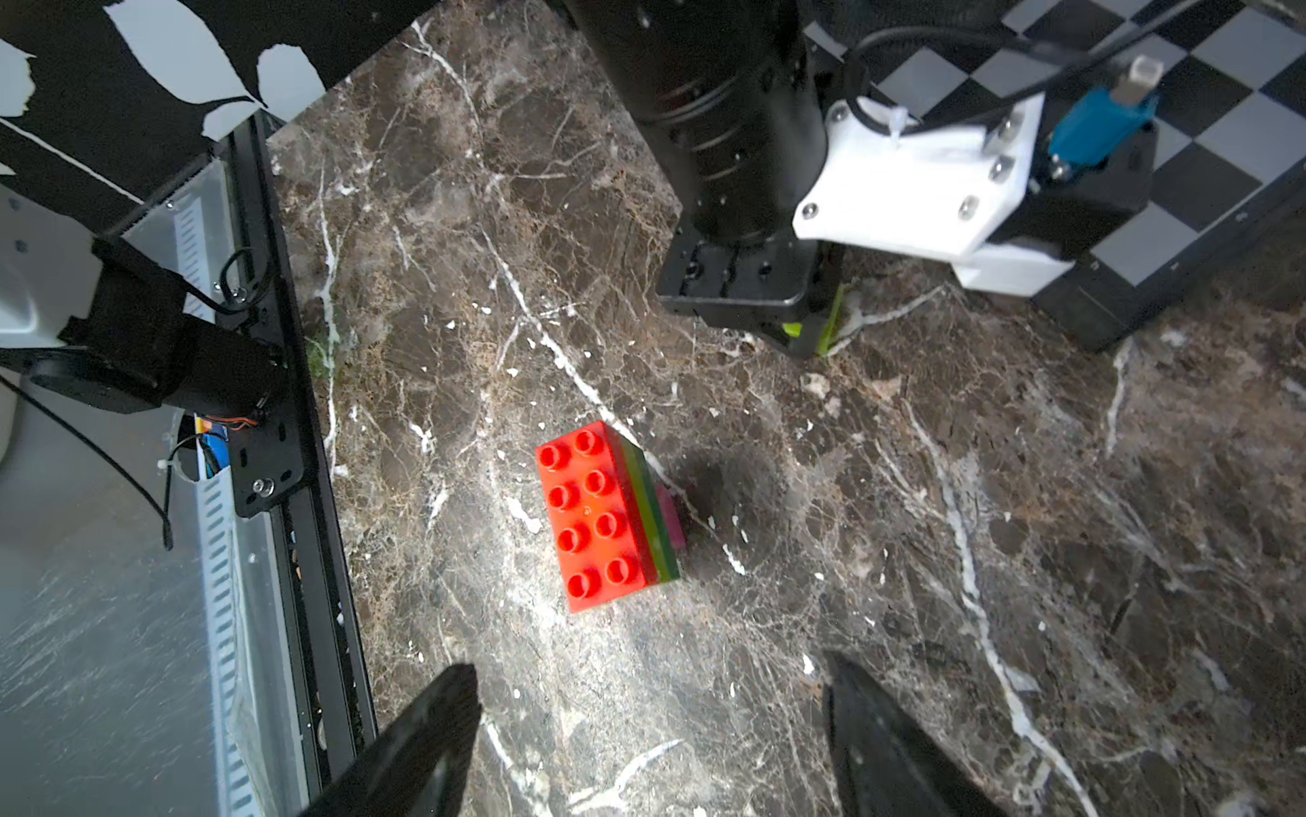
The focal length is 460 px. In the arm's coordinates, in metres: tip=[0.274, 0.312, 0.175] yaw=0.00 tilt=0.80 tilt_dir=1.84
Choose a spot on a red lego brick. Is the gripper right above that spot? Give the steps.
Red lego brick: pixel (600, 546)
Where the gripper would land: (727, 615)
Offset right in the image ≈ -0.036 m
Offset up in the image ≈ 0.028 m
Image right, in the arm's axes = (cos(yaw), sin(yaw)) = (cos(0.00), sin(0.00)) = (1.000, 0.000)
Image up, in the arm's axes = (-sin(yaw), cos(yaw)) = (0.000, 1.000)
Move = offset right × image right + offset up × image up = -0.036 × (1.000, 0.000) + 0.028 × (0.000, 1.000) = (-0.036, 0.028) m
Target = tip + move = (0.274, 0.312) + (-0.036, 0.028) = (0.238, 0.340) m
Length of the move = √((-0.036)² + 0.028²) = 0.046 m
Lined up (within 0.02 m)? 0.046 ≥ 0.02, so no
